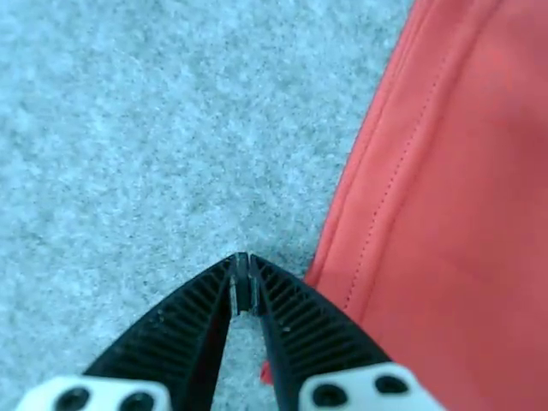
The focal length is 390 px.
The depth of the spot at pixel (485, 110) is 0.121m.
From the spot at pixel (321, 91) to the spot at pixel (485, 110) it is 0.050m.
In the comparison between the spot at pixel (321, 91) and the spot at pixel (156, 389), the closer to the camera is the spot at pixel (156, 389).
